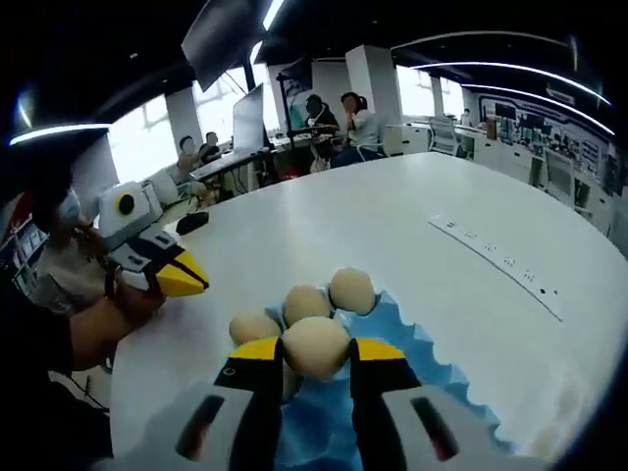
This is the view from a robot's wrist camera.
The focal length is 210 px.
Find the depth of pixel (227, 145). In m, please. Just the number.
3.466

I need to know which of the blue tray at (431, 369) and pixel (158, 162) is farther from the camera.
pixel (158, 162)

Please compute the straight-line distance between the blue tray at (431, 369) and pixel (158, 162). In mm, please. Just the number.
4918

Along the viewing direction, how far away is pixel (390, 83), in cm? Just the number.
305.5

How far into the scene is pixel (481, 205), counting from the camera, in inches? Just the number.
13.5

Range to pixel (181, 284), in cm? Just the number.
15.2

